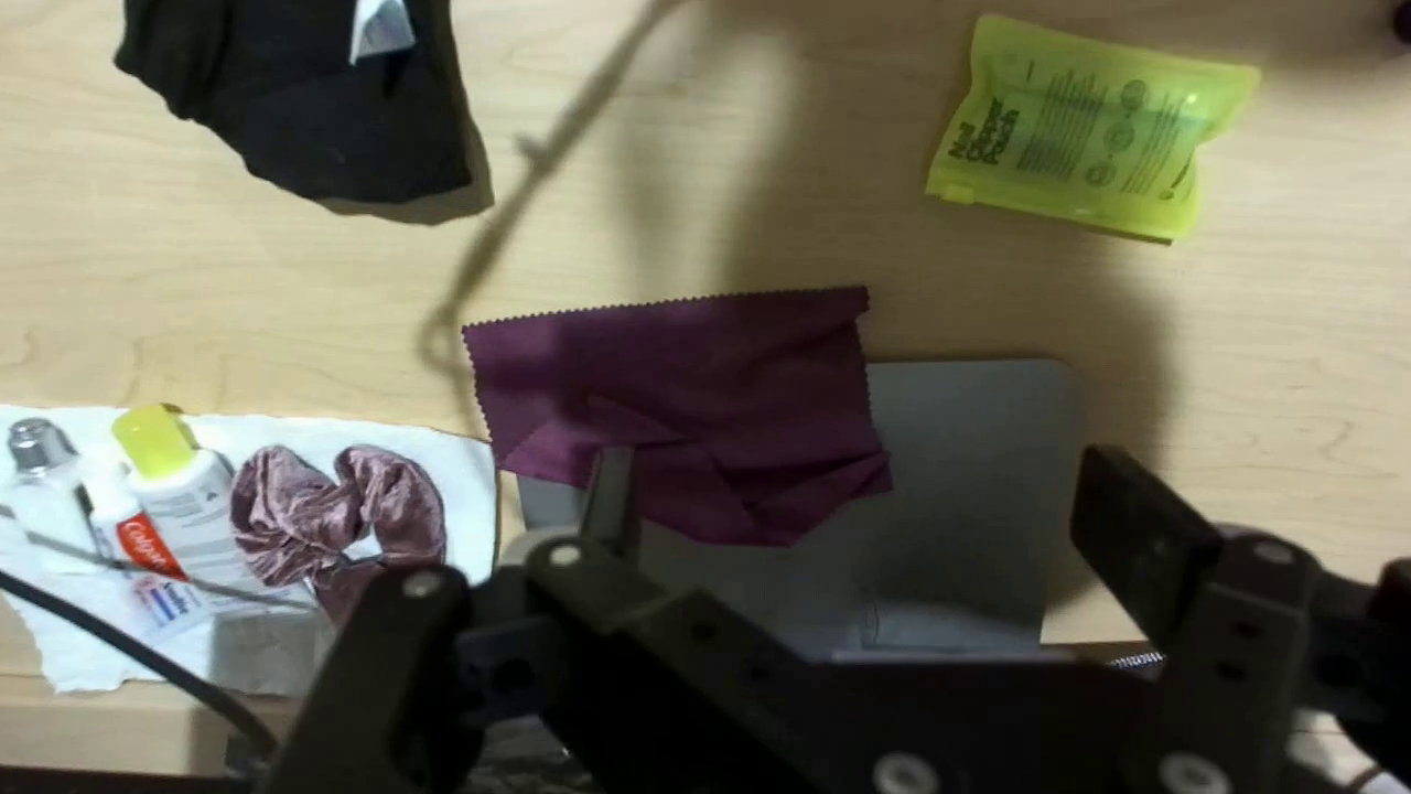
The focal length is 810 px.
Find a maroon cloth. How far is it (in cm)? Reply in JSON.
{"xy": [718, 382], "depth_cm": 34.1}
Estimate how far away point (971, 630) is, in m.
0.39
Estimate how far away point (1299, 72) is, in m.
0.28
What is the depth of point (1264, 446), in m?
0.35
